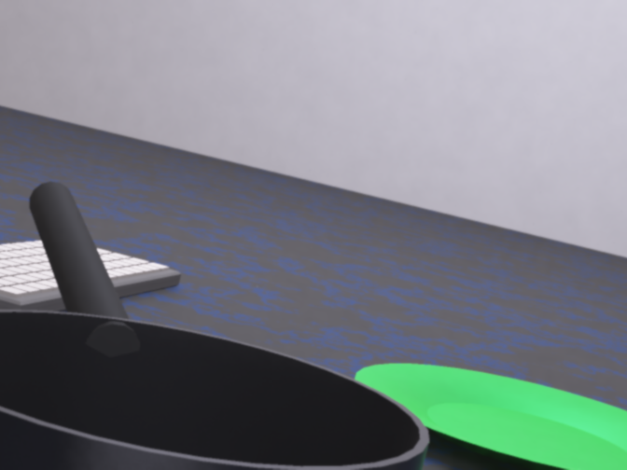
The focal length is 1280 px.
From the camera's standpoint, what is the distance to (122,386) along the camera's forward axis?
0.495 m

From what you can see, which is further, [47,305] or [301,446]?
[47,305]

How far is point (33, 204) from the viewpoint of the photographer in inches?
24.72

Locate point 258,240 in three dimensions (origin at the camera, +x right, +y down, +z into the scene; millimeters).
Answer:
(-71, 7, 1677)

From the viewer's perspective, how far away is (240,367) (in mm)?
496

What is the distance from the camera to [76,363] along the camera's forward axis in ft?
1.596

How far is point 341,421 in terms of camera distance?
473 mm

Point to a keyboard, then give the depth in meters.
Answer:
(22, 277), 0.965 meters

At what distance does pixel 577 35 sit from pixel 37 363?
2.575m

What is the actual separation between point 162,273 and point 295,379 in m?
0.668

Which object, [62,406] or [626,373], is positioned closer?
[62,406]

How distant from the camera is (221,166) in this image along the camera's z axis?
2.964 meters

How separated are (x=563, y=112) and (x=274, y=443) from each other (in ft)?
8.276

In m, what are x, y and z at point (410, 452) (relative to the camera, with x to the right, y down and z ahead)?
(0.029, 0.066, 0.386)

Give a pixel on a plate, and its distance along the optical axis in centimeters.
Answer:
[534, 421], 90.6 centimeters

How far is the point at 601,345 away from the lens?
4.558 feet

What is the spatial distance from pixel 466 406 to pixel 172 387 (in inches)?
17.60

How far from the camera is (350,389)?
18.57 inches

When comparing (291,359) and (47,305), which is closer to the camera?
(291,359)
